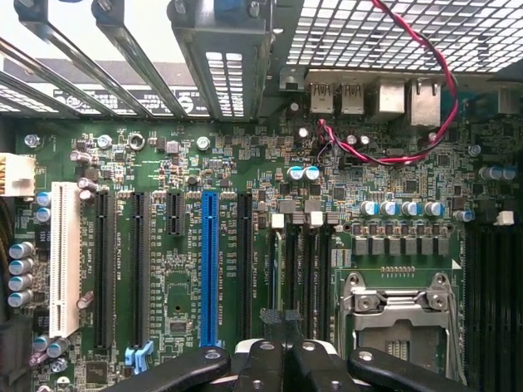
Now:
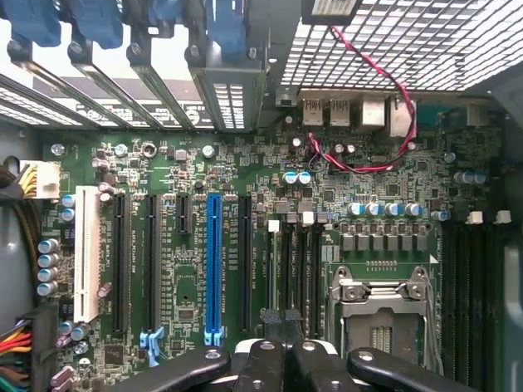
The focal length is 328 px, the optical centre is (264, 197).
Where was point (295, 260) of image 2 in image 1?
[301, 266]
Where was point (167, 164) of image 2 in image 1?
[156, 158]
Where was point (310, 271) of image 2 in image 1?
[319, 278]
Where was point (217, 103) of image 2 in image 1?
[212, 82]
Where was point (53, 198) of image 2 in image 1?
[27, 195]
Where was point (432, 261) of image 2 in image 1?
[454, 266]
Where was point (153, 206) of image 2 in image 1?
[141, 205]
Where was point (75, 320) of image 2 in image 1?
[51, 335]
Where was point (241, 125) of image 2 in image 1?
[241, 113]
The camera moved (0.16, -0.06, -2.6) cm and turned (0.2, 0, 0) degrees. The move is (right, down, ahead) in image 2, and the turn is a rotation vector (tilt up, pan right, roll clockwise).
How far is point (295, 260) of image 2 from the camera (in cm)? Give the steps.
In image 1: (301, 266)
Lens distortion: small
Corrected for the turn = (301, 266) rotated by (-0.2, 0, 0) degrees = (301, 267)
Disparity in y = 267 - 260 = 7 px, too small to triangulate
Depth by eye ~ 22.7 cm
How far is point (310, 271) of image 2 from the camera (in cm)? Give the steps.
In image 1: (319, 278)
Lens distortion: small
Corrected for the turn = (319, 278) rotated by (-0.2, 0, 0) degrees = (319, 279)
Disparity in x = 319 - 310 = 9 px, too small to triangulate
Depth by eye ~ 22.8 cm
